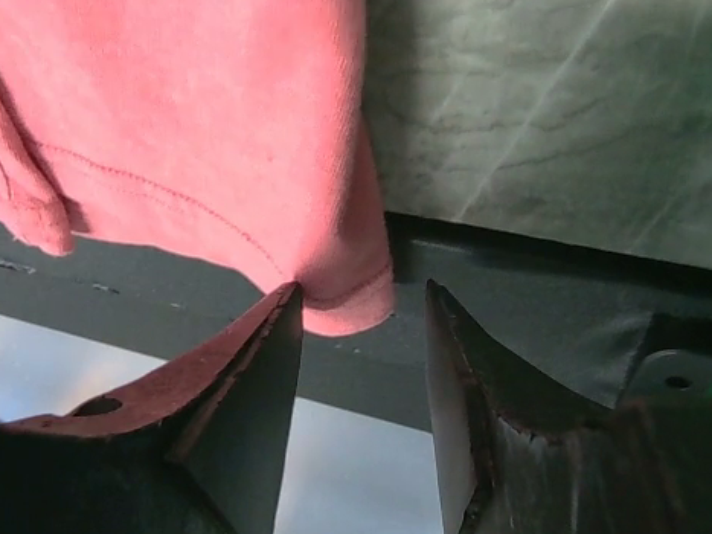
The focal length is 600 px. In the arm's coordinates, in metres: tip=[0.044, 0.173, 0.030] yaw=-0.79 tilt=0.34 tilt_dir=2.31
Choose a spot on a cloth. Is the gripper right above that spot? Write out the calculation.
Cloth: at (124, 40)
Where the gripper would land: (363, 293)
Offset right in the image ~ -0.058 m
Offset up in the image ~ 0.054 m
Image right, in the arm's axes = (cos(yaw), sin(yaw)) = (cos(-0.79), sin(-0.79)) = (0.704, -0.710)
Image up, in the arm's axes = (-sin(yaw), cos(yaw)) = (0.710, 0.704)
Move = offset right * image right + offset up * image up = -0.058 * (0.704, -0.710) + 0.054 * (0.710, 0.704) = (-0.002, 0.079) m
Goal = tip + move = (0.044, 0.173) + (-0.002, 0.079) = (0.042, 0.252) m
Distance to move = sqrt((-0.002)**2 + 0.079**2) = 0.079 m
Lined up (within 0.02 m)? 0.079 >= 0.02, so no
